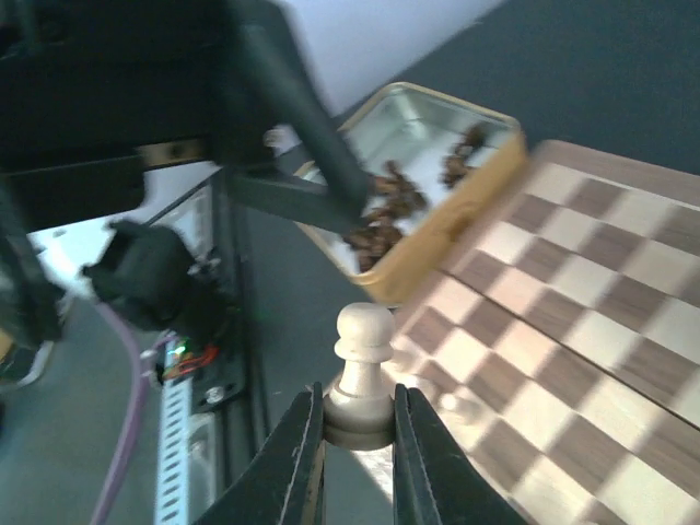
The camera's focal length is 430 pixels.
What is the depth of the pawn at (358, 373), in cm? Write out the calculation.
Actual size ≈ 2.7 cm
Opposite edges: (358, 450), (359, 303)
Apparent size = √((359 - 358)² + (450 - 303)²) = 147 px
Distance = focal length × actual size / apparent size = 430 × 2.7 / 147 = 7.9 cm
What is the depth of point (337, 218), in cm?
11.3
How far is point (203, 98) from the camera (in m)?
0.143
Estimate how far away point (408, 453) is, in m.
0.064
